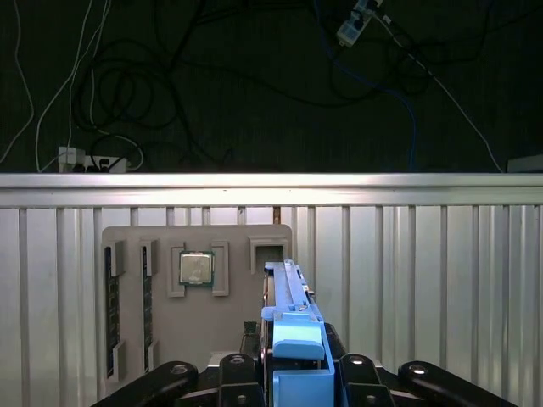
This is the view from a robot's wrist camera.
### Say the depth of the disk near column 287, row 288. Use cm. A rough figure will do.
18 cm.

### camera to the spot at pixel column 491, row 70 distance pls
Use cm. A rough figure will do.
127 cm, roughly.

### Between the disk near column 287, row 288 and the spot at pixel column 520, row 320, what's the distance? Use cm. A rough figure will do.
That's roughly 38 cm.

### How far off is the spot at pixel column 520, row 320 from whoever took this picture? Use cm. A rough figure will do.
That's 41 cm.

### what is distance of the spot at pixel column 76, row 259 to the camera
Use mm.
Looks like 369 mm.

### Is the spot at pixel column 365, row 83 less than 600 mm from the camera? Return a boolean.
false

